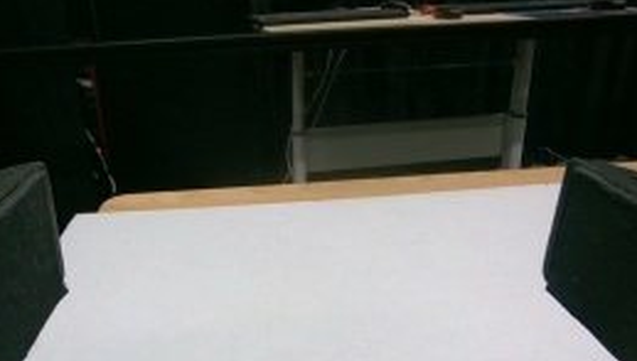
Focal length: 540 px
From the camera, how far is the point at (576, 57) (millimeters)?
2513 millimeters.
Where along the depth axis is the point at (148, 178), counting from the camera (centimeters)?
227.7 centimeters.
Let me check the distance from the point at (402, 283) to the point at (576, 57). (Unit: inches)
98.8 inches.
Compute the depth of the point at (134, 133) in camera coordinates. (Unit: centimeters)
222.1 centimeters.
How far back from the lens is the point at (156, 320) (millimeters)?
291 millimeters.
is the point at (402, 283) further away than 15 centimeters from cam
Yes.
